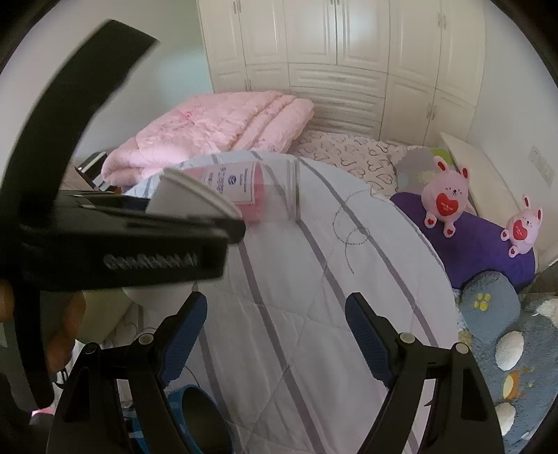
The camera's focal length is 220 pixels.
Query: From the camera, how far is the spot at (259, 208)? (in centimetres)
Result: 21.2 cm
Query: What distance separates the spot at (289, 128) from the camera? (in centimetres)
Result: 95.0 cm
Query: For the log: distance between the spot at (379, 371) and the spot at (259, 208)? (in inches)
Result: 7.0 in
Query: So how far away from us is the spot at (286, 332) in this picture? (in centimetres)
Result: 16.4 cm
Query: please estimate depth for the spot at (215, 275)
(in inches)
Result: 3.3 in
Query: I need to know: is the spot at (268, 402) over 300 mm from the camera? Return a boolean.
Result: false
